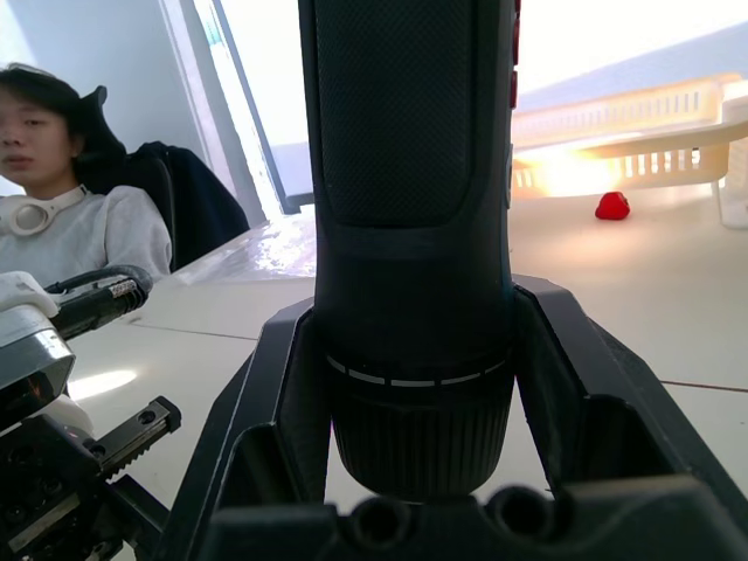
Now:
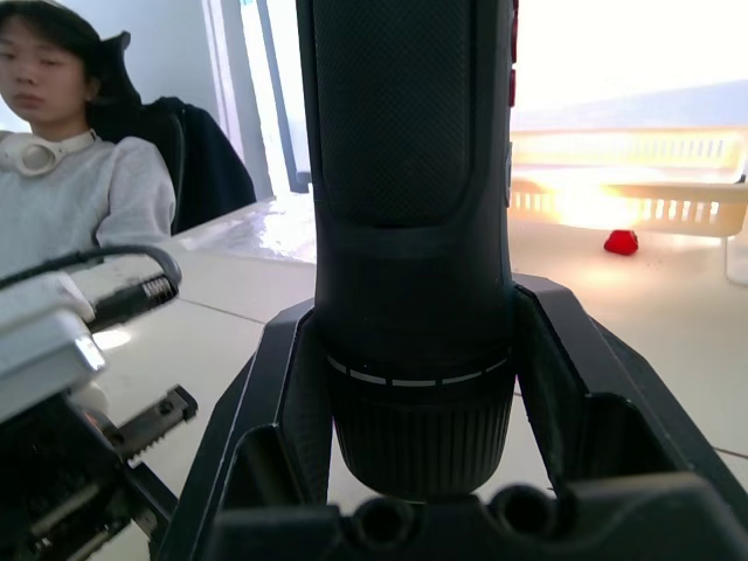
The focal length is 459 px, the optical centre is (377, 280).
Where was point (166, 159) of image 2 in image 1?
[156, 202]
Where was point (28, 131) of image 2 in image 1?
[21, 194]
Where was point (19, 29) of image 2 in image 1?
[2, 96]
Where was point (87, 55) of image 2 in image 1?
[68, 113]
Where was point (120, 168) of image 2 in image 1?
[113, 217]
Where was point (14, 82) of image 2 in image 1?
[2, 146]
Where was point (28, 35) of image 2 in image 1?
[9, 102]
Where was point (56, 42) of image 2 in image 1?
[37, 104]
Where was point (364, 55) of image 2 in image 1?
on the gripper
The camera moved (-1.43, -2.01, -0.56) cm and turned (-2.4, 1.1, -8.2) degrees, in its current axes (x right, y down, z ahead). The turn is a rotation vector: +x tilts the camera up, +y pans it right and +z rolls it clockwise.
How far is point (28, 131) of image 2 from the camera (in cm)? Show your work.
In image 1: (21, 194)
Lens distortion: too large to triangulate
Depth ≈ 95.1 cm
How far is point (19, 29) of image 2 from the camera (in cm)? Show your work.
In image 1: (2, 96)
Lens distortion: too large to triangulate
Depth ≈ 82.2 cm
